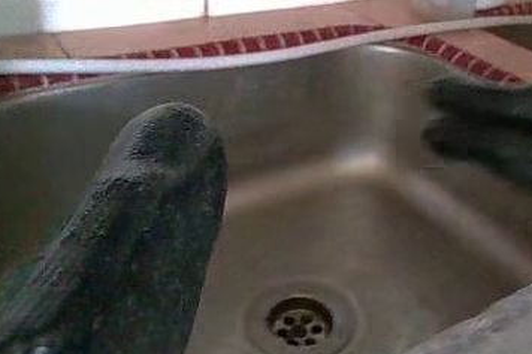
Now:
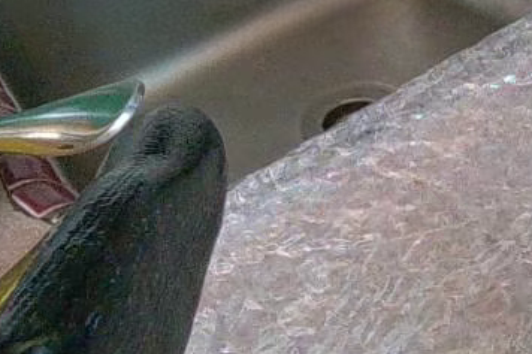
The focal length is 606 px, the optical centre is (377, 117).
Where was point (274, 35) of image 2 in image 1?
[234, 211]
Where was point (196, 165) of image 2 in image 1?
on the gripper
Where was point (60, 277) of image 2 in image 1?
on the gripper
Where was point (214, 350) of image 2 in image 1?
out of view
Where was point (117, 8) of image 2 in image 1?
[88, 166]
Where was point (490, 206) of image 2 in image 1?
out of view
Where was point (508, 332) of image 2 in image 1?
out of view
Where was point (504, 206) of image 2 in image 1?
out of view
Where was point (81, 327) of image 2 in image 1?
on the gripper
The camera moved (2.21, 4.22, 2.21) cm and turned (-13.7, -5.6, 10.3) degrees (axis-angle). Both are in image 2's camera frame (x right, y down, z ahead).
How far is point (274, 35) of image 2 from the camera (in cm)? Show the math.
In image 1: (234, 211)
Lens distortion: small
Without the rotation = (234, 211) rotated by (13.7, 5.6, -10.3) degrees = (302, 84)
Parallax in y = 84 - 35 = 49 px
Pixels from centre = 84 - 117 = -33 px
Depth = (focal length × move down - pixels from centre × move ahead) / parallax = (606 × 4.22 - (-33) × 2.21) / 49 = (2557.32 - (-72.93)) / 49 = 2630.25 / 49 = 53.7 cm
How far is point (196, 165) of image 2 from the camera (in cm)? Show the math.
In image 1: it moves with the camera, so can't triangulate
Depth by eye ≈ 8.7 cm
